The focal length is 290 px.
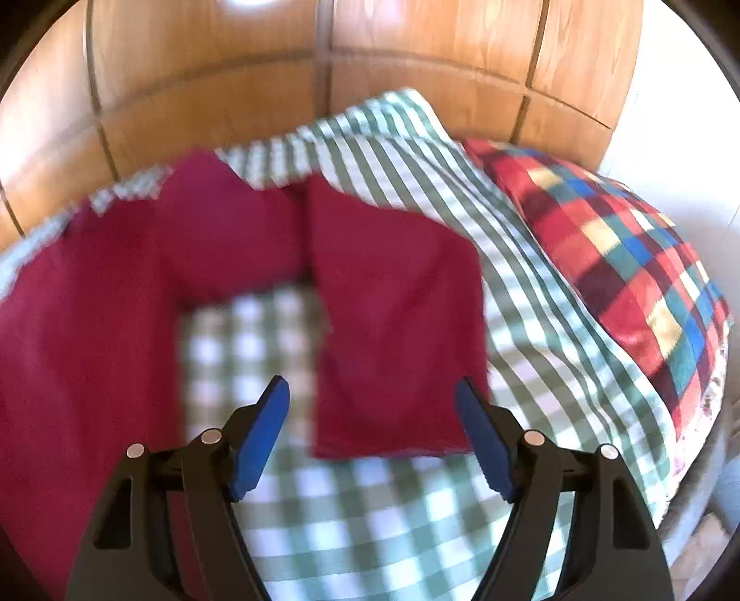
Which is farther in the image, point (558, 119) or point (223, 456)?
point (558, 119)

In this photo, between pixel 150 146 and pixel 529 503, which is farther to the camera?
pixel 150 146

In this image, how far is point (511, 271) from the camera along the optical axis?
7.77 inches

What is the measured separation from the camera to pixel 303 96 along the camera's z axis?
303mm

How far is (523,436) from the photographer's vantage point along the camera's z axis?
0.208 ft

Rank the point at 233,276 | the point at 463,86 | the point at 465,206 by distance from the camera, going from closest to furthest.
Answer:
the point at 233,276 < the point at 465,206 < the point at 463,86

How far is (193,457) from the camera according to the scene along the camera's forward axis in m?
0.064

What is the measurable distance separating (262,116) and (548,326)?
41.9 centimetres

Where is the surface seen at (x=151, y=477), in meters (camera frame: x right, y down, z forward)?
(-0.062, 0.049, 0.054)

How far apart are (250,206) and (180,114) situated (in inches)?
10.50

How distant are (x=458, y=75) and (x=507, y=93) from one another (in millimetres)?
97

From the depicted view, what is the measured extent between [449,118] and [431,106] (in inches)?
1.57

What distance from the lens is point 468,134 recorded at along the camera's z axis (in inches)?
15.55

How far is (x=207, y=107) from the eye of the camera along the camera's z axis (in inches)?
10.65

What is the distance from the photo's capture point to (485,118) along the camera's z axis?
1.196ft

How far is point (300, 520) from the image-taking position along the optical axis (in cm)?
10.1

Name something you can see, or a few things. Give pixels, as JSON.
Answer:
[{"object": "pale wall", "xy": [685, 114]}, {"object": "cover", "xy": [371, 509]}]

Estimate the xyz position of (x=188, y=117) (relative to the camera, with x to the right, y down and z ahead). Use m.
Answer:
(-0.248, -0.270, 0.270)
